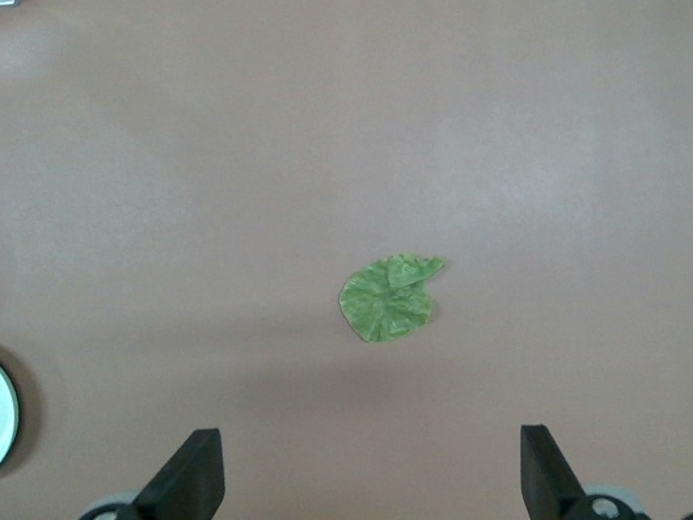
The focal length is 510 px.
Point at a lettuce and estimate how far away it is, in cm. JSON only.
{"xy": [389, 297], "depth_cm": 64.7}
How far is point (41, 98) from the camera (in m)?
0.666
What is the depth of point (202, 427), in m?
0.670
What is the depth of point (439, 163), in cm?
63.7
